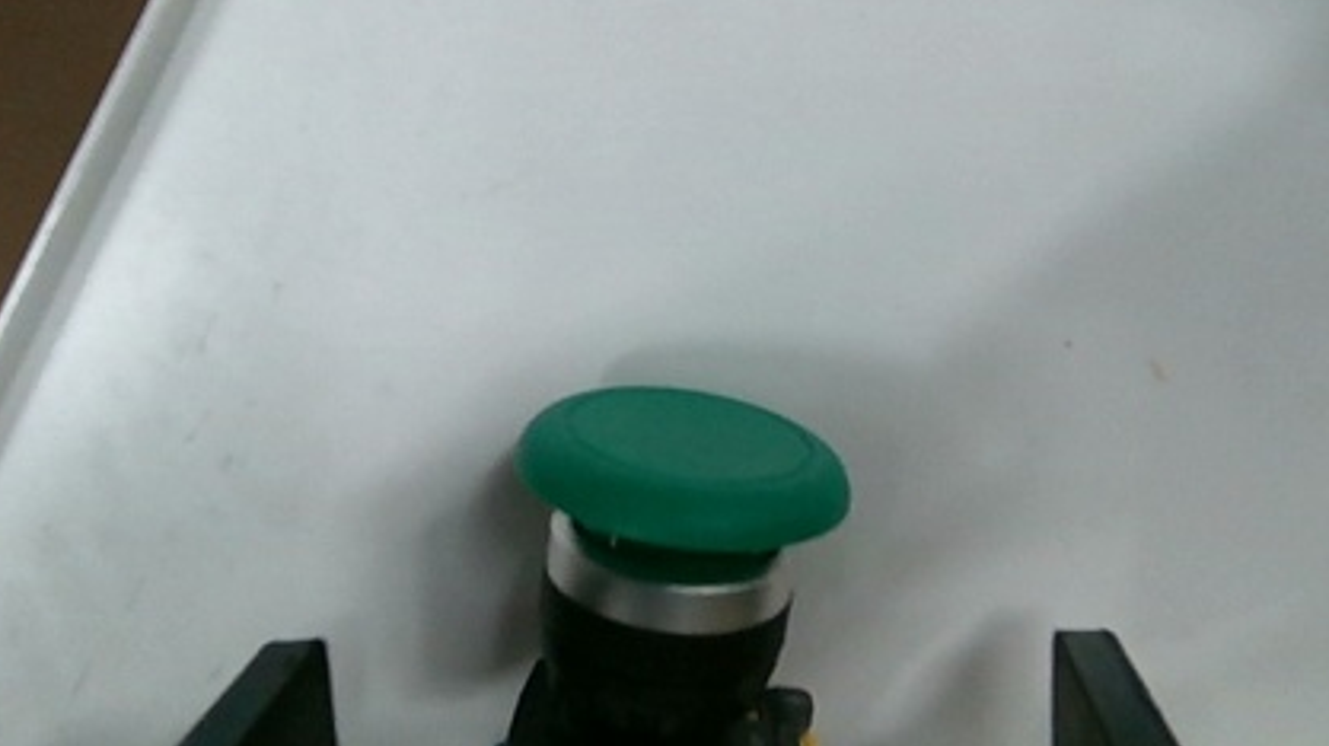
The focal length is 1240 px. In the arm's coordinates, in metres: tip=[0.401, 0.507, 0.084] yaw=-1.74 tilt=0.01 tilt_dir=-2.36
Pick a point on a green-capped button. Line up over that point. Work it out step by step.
Green-capped button: pixel (664, 467)
Going straight down, the gripper lands at: (694, 664)
Offset right in the picture ≈ -0.002 m
Offset up in the picture ≈ 0.031 m
Picture right, in the arm's axes = (cos(yaw), sin(yaw)) = (cos(-1.74), sin(-1.74)) = (-0.168, -0.986)
Picture up, in the arm's axes = (-sin(yaw), cos(yaw)) = (0.986, -0.168)
Move = offset right × picture right + offset up × picture up = -0.002 × (-0.168, -0.986) + 0.031 × (0.986, -0.168) = (0.031, -0.003) m
Goal = tip + move = (0.401, 0.507) + (0.031, -0.003) = (0.432, 0.504) m
Length of the move = √(0.031² + (-0.003)²) = 0.031 m
Lined up to begin with (within 0.02 m)? 0.031 ≥ 0.02, so no
